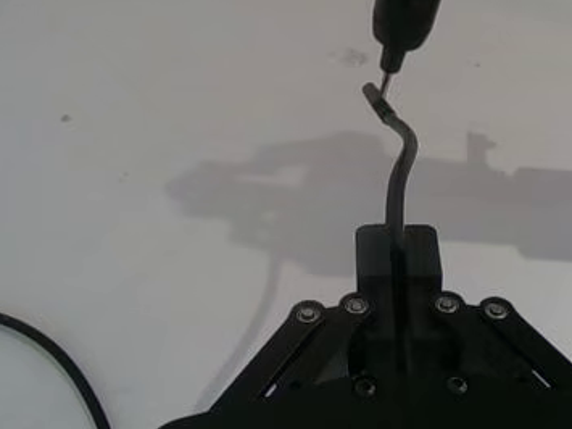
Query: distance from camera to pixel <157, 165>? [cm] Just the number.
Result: 38.8
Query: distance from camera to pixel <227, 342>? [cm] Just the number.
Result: 30.9
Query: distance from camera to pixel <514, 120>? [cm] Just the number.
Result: 42.1
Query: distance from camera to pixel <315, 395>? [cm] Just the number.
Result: 11.2
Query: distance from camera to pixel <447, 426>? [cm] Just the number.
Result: 10.3
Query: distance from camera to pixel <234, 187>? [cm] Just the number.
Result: 37.9
